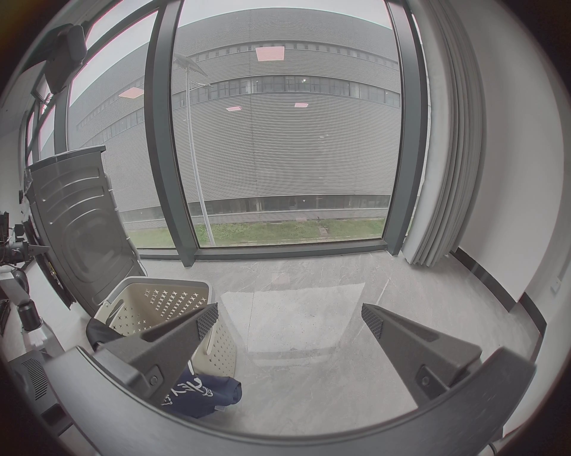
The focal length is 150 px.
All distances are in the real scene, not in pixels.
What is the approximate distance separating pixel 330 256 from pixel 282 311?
523 millimetres

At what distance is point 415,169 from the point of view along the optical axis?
28.38 inches

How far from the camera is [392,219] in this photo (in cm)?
98.9

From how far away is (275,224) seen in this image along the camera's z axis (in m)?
1.018

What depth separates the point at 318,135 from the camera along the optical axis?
2.552ft

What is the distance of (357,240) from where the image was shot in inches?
43.98

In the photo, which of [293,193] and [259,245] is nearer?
[293,193]

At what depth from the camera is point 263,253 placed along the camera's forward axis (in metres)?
1.026

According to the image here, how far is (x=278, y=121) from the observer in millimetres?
732

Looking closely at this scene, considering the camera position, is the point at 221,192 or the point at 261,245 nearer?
the point at 221,192

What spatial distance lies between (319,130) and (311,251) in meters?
0.757

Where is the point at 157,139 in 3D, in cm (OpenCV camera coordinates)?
(-67.2, -46.5, 59.4)

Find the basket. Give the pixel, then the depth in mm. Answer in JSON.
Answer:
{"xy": [154, 297], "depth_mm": 414}

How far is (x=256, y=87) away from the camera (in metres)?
0.635

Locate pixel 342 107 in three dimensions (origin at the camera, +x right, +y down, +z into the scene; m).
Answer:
(0.319, -0.675, 0.704)

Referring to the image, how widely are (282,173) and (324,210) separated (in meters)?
0.360

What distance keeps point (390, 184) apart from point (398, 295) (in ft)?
2.375
